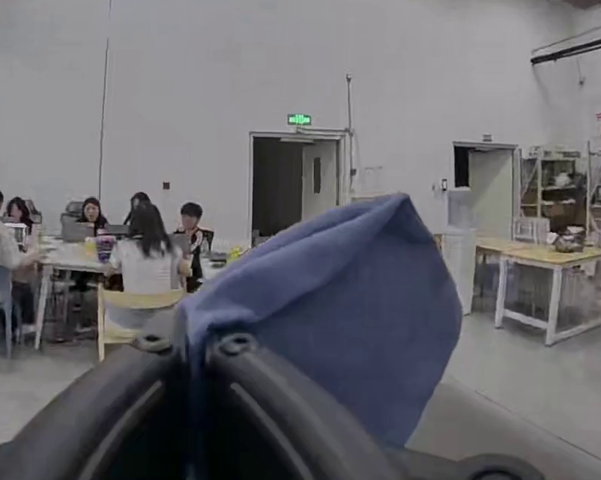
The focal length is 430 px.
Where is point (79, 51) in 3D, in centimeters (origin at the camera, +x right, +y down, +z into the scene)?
(-291.8, -247.7, 474.3)

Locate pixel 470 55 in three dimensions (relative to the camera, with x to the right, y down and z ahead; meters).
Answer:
(3.380, -3.218, 7.270)

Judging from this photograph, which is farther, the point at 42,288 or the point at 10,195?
the point at 10,195

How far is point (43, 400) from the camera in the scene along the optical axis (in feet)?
7.235

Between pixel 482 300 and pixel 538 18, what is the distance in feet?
22.427

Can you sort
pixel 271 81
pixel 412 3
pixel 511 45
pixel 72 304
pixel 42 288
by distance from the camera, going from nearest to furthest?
1. pixel 42 288
2. pixel 72 304
3. pixel 271 81
4. pixel 412 3
5. pixel 511 45

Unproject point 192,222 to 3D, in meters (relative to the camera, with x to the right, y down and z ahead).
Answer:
(-1.012, -0.159, 3.970)

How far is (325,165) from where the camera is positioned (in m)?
6.664

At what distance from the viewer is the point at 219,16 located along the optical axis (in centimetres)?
541.8

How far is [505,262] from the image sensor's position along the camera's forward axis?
4.236m

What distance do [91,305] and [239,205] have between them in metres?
2.538

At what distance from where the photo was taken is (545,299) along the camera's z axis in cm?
465.6

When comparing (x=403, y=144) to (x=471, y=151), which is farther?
(x=471, y=151)

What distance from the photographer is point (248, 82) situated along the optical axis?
570.6 cm

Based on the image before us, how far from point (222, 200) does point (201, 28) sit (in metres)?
2.461

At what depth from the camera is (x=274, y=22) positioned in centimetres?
574.0

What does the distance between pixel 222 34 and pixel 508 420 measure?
19.537 ft

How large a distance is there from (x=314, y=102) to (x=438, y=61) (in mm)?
2660

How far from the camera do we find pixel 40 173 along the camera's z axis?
4.790 m

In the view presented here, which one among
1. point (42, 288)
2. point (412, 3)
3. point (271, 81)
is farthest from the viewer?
point (412, 3)

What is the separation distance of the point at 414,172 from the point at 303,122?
2.124 metres

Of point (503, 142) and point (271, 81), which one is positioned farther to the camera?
point (503, 142)

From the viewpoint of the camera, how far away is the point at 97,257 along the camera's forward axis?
3.164 metres
